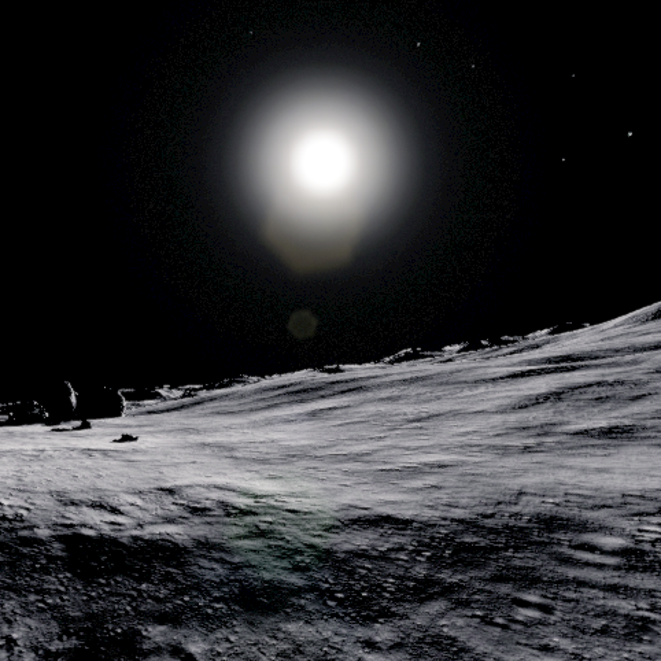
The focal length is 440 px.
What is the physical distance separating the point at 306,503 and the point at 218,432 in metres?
30.8

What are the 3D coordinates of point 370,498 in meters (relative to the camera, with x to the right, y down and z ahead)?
(1.76, 7.70, 19.16)

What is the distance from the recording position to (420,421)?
39286mm

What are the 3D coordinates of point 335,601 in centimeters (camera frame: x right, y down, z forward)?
(12, 753, 1142)

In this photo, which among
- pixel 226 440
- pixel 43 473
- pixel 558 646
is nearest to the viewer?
pixel 558 646

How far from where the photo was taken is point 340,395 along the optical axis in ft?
255

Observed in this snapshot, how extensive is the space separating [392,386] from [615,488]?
197 feet

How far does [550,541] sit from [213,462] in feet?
64.8

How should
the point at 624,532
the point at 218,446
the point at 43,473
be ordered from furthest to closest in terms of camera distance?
1. the point at 218,446
2. the point at 43,473
3. the point at 624,532

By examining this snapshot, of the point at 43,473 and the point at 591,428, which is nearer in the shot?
the point at 43,473

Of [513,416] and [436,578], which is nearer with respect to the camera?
[436,578]

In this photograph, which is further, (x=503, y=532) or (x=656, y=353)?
(x=656, y=353)

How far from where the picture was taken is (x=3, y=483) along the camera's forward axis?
64.8ft

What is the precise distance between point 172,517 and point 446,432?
21531mm

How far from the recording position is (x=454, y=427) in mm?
34314

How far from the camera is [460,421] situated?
36.5 metres

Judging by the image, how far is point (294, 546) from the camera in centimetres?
1448

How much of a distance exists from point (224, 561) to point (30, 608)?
18.0ft

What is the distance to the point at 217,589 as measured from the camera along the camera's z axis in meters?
12.1

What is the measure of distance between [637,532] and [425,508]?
22.3 feet

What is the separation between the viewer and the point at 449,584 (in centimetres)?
1193

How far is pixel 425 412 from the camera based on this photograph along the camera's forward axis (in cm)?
4481

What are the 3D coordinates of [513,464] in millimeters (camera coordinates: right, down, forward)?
(9230, 7051, 22532)
